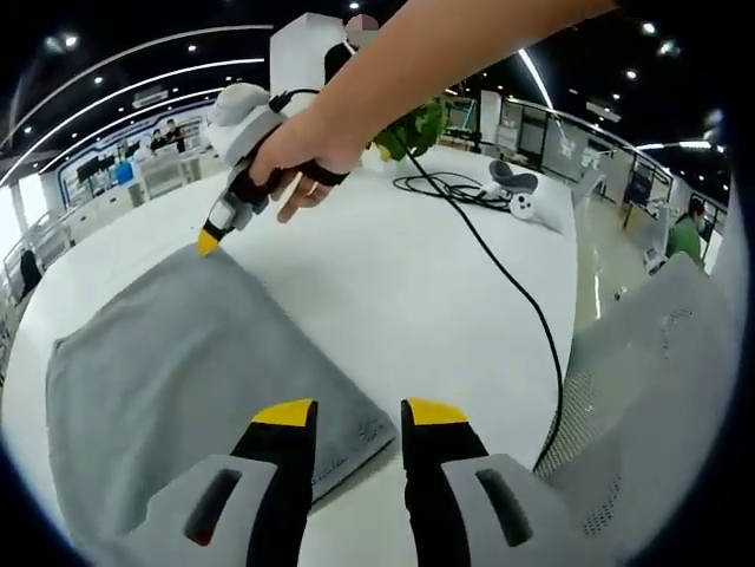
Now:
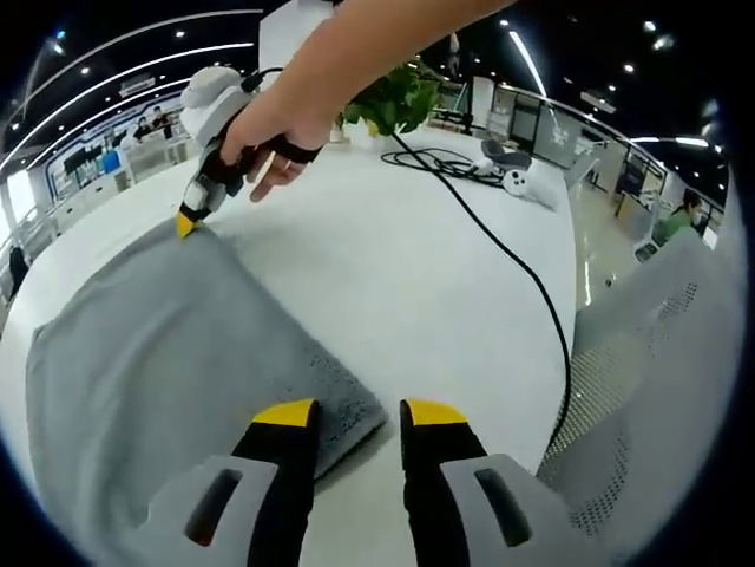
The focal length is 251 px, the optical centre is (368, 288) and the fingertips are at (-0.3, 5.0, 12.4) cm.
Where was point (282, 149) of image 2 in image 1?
[310, 171]
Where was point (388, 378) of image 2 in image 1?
[398, 399]
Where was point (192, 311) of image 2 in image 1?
[221, 332]
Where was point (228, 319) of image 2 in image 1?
[255, 341]
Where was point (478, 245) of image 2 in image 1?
[484, 271]
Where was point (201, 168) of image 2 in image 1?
[229, 186]
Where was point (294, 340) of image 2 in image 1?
[315, 364]
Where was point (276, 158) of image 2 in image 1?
[302, 180]
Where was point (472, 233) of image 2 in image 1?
[479, 259]
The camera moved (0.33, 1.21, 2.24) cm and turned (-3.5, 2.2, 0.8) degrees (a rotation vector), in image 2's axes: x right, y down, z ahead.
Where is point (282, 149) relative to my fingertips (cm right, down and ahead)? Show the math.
Same point in image 1: (310, 171)
Lens distortion: too large to triangulate
Estimated depth ≈ 19.5 cm
Right of the camera ≈ -7.9 cm
Down from the camera ≈ -12.7 cm
Offset = (right, down, depth) - fingertips = (-7.9, -12.7, 19.5) - (-0.3, 5.0, 12.4) = (-7.6, -17.7, 7.1) cm
If I closed now, would that point be between the fingertips? no
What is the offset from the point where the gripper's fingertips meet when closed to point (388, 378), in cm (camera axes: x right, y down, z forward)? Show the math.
Same point in image 1: (398, 399)
Lens distortion: small
With the camera's turn undone = (398, 399) rotated by (3.5, -2.2, -0.8) degrees = (389, 380)
Disparity in y = 380 - 378 = 2 px, too small to triangulate
Estimated depth ≈ 14.7 cm
Right of the camera ≈ 1.2 cm
Down from the camera ≈ 5.5 cm
Offset = (right, down, depth) - fingertips = (1.2, 5.5, 14.7) - (-0.3, 5.0, 12.4) = (1.5, 0.5, 2.3) cm
If I closed now, would that point be between the fingertips? no
